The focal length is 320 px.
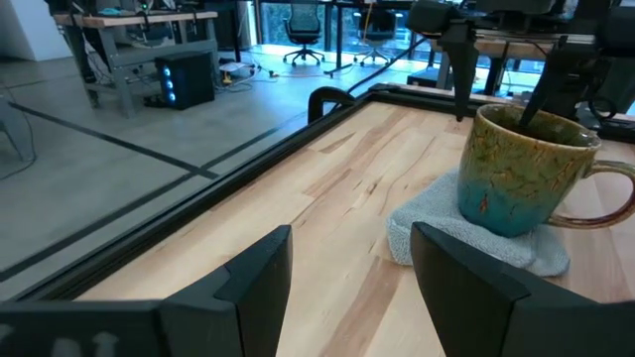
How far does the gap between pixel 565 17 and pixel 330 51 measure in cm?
434.6

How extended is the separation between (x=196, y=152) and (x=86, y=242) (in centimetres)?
92.3

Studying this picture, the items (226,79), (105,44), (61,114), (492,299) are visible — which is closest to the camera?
(492,299)

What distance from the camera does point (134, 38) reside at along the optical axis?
2809mm

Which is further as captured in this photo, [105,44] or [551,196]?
[105,44]

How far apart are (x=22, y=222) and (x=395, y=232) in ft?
6.091

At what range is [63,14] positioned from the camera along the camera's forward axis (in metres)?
2.390

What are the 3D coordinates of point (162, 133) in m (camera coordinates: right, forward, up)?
(-1.190, 2.399, 0.362)

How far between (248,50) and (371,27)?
73.73 inches

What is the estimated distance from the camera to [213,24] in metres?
3.123

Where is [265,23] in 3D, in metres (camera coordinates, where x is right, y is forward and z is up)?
(-0.790, 4.560, 2.259)

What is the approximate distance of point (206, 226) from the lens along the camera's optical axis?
0.345 metres

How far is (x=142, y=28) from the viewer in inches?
106.49

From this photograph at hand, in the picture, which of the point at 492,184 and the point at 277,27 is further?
the point at 277,27

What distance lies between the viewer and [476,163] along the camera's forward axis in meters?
0.302

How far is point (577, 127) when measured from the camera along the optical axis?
0.299 m

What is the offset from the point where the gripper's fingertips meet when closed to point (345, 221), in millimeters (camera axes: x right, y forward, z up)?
(18, 247, -25)

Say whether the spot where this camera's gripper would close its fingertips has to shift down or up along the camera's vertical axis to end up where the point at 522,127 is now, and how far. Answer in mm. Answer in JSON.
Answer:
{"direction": "up", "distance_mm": 75}

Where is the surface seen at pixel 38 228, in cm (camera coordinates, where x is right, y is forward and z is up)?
(-127.3, 143.1, -21.2)

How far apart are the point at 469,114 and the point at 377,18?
10.920 ft

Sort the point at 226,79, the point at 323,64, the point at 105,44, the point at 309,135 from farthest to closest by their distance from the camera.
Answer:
1. the point at 323,64
2. the point at 226,79
3. the point at 105,44
4. the point at 309,135

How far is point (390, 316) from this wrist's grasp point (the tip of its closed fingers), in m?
0.173

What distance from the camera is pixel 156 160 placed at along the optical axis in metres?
2.016

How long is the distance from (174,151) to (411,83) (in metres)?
1.727

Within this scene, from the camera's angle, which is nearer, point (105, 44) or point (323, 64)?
point (105, 44)

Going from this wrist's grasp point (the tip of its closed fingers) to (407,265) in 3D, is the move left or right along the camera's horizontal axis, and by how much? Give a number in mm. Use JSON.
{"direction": "right", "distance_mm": 71}

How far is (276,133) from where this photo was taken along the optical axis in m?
2.434
